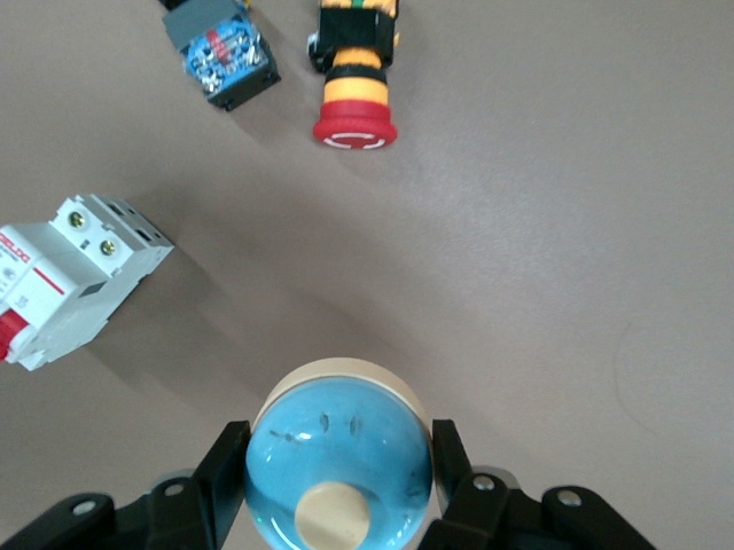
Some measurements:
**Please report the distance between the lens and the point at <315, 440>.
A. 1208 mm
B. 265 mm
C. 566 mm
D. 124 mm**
D.

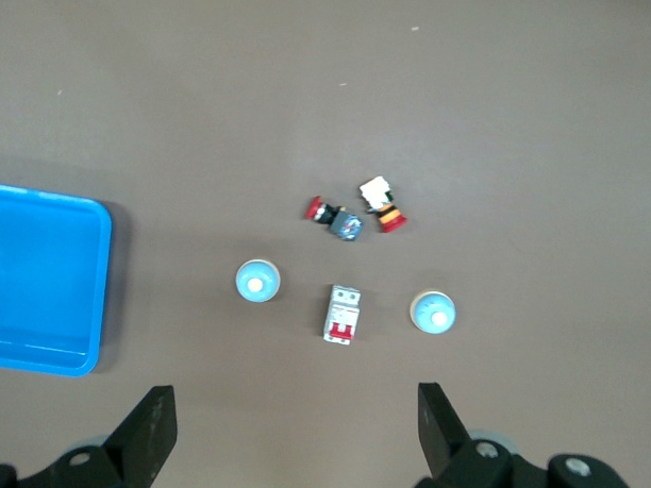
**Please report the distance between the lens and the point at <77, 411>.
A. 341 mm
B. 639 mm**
B.

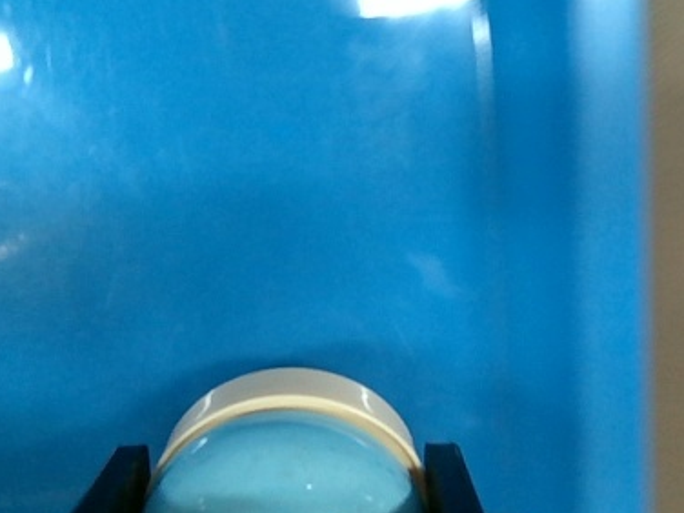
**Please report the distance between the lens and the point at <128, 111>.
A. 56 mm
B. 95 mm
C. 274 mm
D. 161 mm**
D.

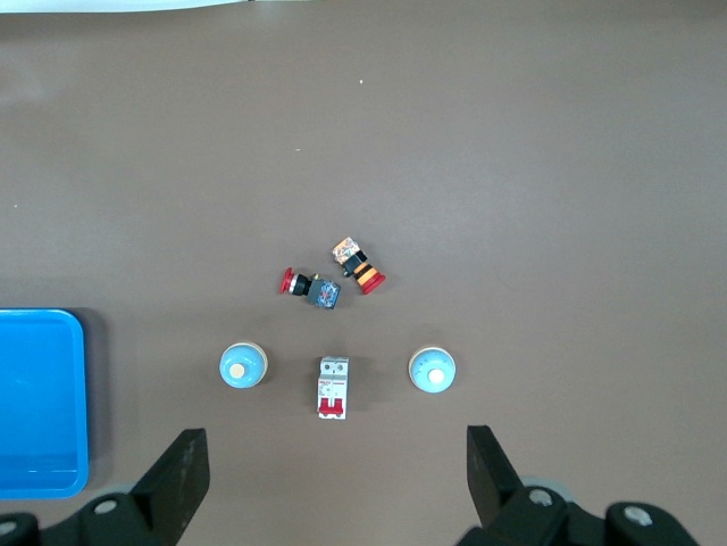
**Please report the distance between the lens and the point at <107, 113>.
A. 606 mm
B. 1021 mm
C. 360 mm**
A.

